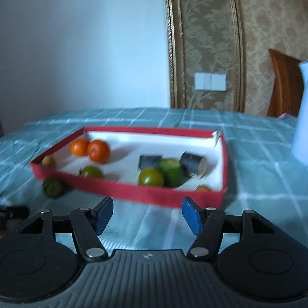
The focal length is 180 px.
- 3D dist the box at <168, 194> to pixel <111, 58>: 89.1 centimetres
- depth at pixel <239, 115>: 57.7 centimetres
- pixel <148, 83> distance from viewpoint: 90.6 centimetres
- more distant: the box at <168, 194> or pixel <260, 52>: Pixel <260, 52>
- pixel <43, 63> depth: 81.5 centimetres
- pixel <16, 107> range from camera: 90.3 centimetres
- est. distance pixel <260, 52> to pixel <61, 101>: 123.5 centimetres
